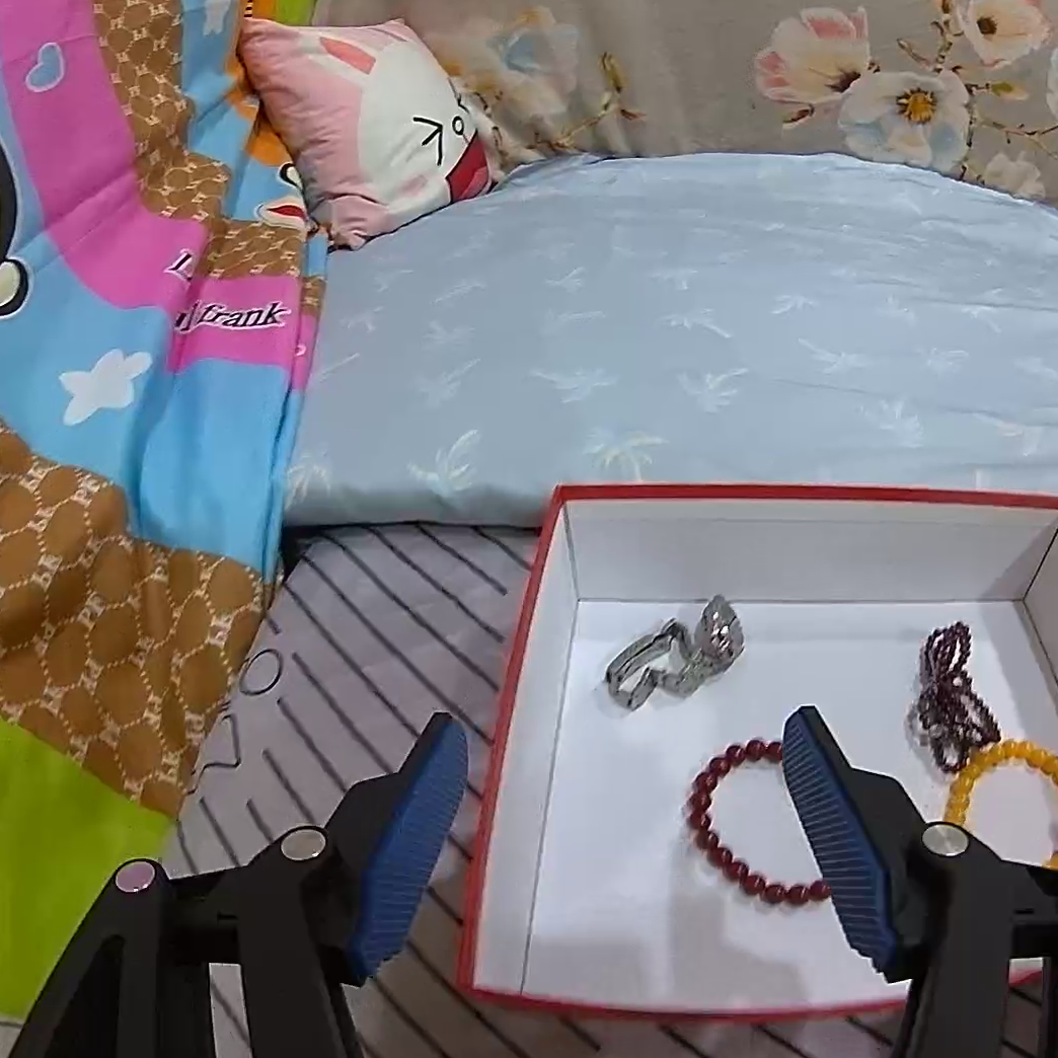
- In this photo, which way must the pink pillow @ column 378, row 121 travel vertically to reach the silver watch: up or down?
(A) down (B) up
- (A) down
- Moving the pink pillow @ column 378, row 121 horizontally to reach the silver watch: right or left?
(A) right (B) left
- (A) right
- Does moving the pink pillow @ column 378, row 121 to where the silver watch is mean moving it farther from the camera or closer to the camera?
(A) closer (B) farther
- (A) closer
